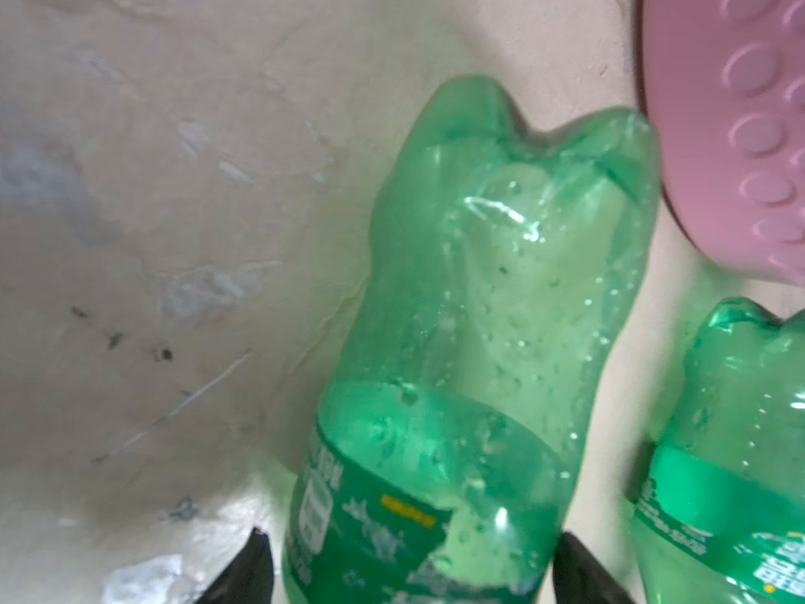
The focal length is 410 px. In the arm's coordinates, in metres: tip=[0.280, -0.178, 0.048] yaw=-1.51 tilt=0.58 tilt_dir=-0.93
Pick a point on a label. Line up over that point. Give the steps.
Label: pixel (366, 534)
Going straight down, the gripper lands at: (408, 554)
Gap right in the picture ≈ -0.014 m
Gap up in the picture ≈ 0.017 m
Picture right, in the arm's axes = (cos(yaw), sin(yaw)) = (cos(-1.51), sin(-1.51)) = (0.061, -0.998)
Picture up, in the arm's axes = (-sin(yaw), cos(yaw)) = (0.998, 0.061)
Move = gap right × picture right + gap up × picture up = -0.014 × (0.061, -0.998) + 0.017 × (0.998, 0.061) = (0.016, 0.015) m
New position = tip + move = (0.280, -0.178) + (0.016, 0.015) = (0.296, -0.163) m
Length of the move = √(0.016² + 0.015²) = 0.022 m
Already lined up (within 0.02 m)? 0.022 ≥ 0.02, so no
